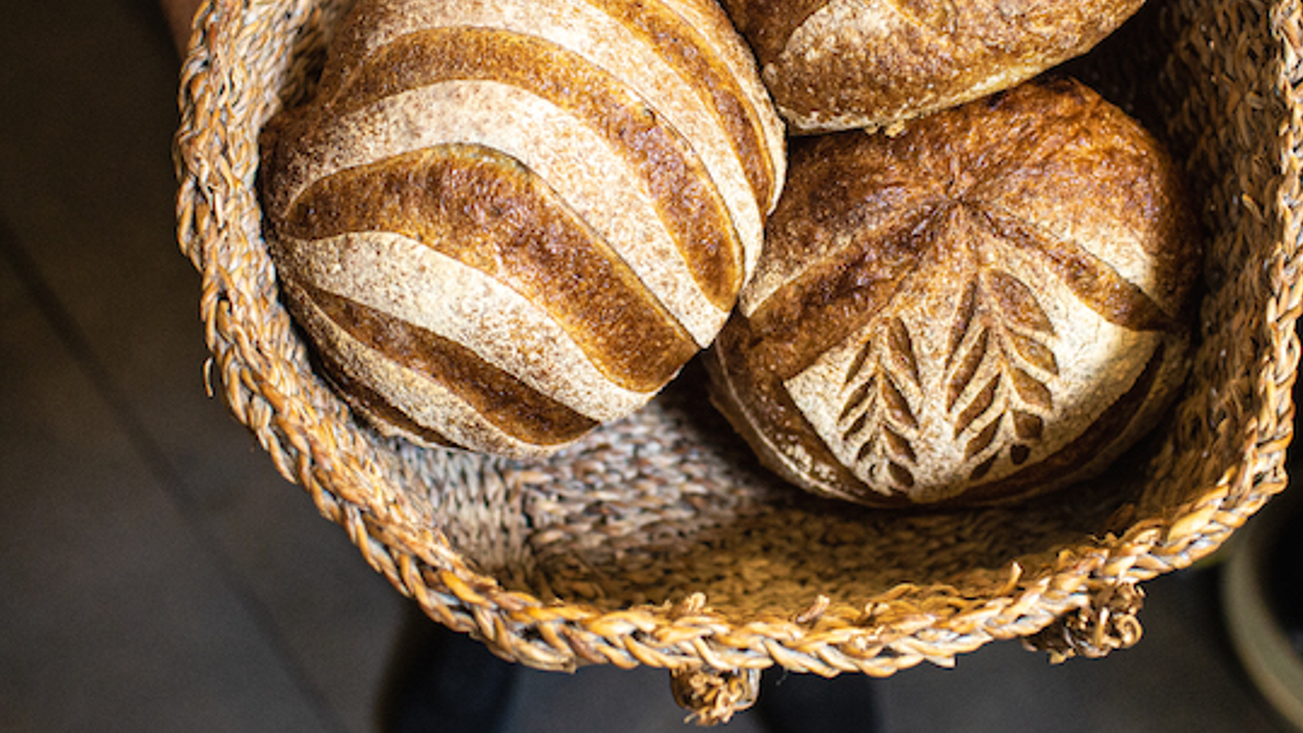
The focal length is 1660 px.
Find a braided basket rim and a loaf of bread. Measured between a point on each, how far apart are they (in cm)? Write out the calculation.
Braided basket rim: at (697, 622), depth ~ 62.8 cm
Loaf of bread: at (523, 187), depth ~ 65.8 cm
Offset in the image plane ~ 17.8 cm
Depth offset = 65.8 - 62.8 = 3.0 cm
Distance = sqrt(offset in the image plane**2 + depth offset**2) = sqrt(17.8**2 + 3.0**2) = 18.1 cm
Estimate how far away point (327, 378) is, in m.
0.720
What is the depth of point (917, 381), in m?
0.718
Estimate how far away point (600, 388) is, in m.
0.687
